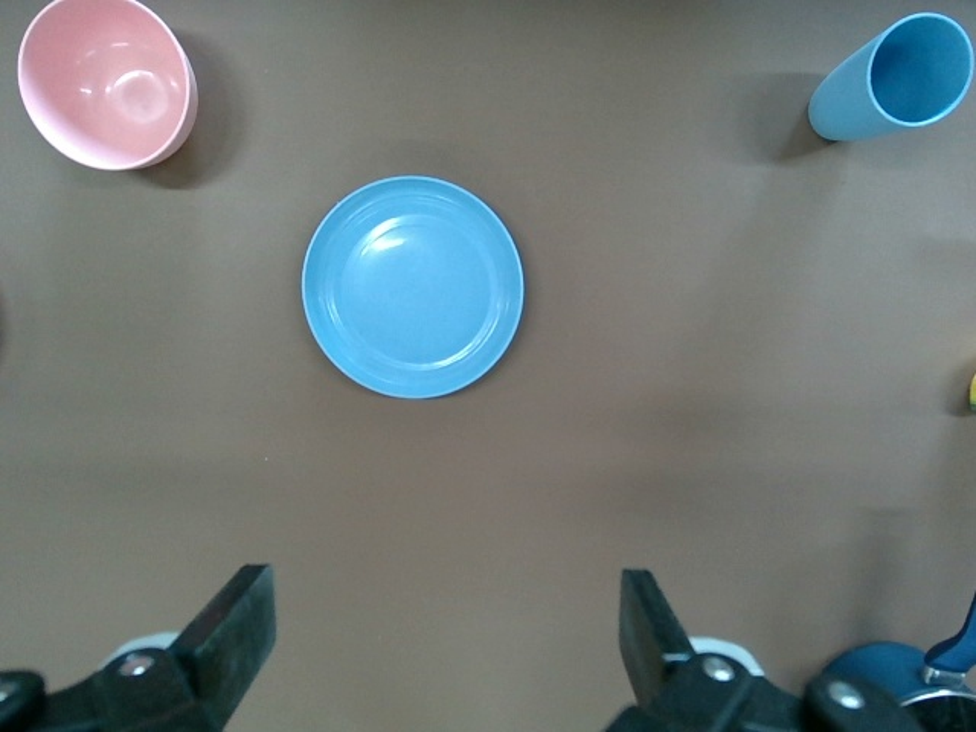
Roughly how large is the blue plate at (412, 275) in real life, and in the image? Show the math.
Physical span: about 19.9 cm
Opposite edges: (412, 177), (412, 397)
Apparent span = 397 - 177 = 220 px
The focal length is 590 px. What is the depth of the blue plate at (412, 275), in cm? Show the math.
Distance = focal length * physical span / apparent span = 590 * 19.9 / 220 = 53.4 cm
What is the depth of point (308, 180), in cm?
53.8
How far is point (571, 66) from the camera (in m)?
0.527
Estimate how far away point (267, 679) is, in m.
0.612
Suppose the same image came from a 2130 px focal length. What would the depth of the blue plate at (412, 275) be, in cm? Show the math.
Distance = focal length * physical span / apparent span = 2130 * 19.9 / 220 = 192.7 cm
